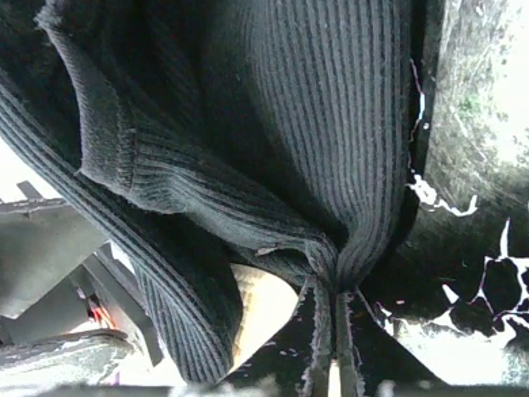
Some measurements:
Which way is the black cloth at <189, 56> from the fingertips, left or right, and how far (cm)?
Answer: 3.5 cm to the left
how far till the fingertips are even with the black cloth at <189, 56>
[cm]
Answer: 3.2 cm
